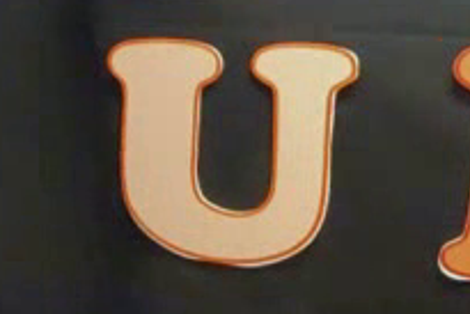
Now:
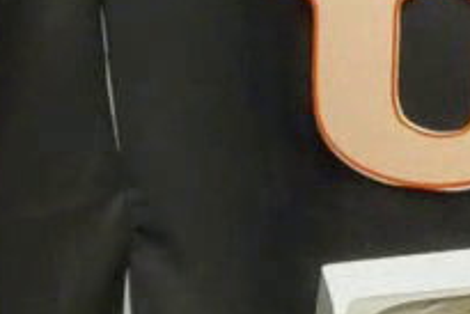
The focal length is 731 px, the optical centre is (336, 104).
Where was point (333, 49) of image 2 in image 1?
[140, 130]
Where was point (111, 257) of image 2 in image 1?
out of view
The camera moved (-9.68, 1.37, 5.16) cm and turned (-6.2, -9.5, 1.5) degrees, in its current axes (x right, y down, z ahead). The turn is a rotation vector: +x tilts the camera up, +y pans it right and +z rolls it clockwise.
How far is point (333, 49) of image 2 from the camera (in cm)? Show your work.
Same point in image 1: (140, 130)
Lens distortion: too large to triangulate
Depth ≈ 87.3 cm
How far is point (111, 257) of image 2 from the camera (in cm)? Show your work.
Same point in image 1: out of view, so can't triangulate
Depth ≈ 93.6 cm
